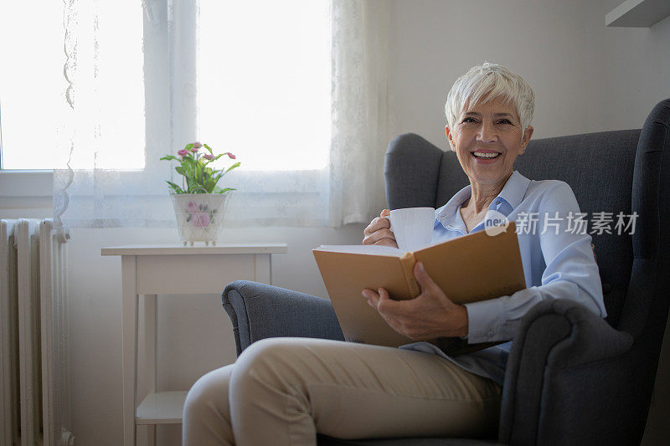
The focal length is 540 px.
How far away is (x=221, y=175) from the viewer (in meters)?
1.63

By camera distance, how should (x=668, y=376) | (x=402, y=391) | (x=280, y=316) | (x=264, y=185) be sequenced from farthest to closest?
(x=264, y=185) > (x=668, y=376) > (x=280, y=316) > (x=402, y=391)

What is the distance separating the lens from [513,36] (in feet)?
6.05

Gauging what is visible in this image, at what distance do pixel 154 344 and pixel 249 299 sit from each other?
0.84 meters

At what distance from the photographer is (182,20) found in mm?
1773

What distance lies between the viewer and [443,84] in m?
1.85

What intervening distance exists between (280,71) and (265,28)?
15cm

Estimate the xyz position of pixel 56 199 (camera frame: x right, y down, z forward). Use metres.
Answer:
(-0.85, -0.07, 1.66)

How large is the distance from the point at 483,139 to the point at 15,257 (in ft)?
4.70

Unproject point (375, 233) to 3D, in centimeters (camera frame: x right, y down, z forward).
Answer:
(9, 2, 125)

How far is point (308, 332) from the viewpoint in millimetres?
1135

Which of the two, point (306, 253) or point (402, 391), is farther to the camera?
point (306, 253)

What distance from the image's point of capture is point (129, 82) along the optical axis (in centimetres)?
175

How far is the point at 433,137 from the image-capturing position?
6.07 ft

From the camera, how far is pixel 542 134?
6.07 ft

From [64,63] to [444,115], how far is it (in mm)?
1226

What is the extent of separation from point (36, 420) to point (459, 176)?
1.46 meters

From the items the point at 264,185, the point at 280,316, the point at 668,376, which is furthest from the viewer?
the point at 264,185

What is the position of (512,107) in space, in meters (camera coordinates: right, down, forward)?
(0.36, -0.24, 1.11)

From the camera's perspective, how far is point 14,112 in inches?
75.1

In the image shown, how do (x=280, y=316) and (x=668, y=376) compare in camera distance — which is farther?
(x=668, y=376)

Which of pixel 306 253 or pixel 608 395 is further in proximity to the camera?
pixel 306 253

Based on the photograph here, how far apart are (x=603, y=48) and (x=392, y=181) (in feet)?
3.03
